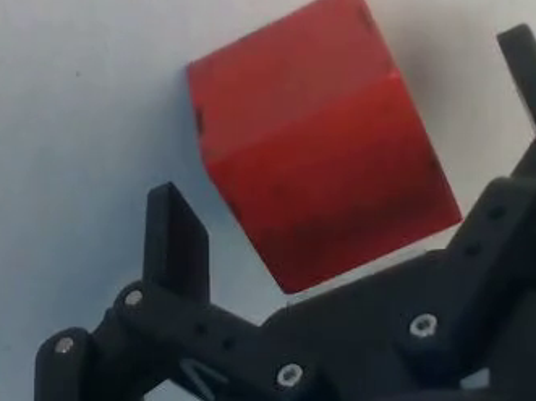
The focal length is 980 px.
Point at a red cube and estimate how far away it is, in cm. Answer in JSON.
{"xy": [324, 167], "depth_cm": 22.8}
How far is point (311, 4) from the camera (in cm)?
25.7
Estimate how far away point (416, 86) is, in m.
0.278
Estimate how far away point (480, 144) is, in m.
0.293
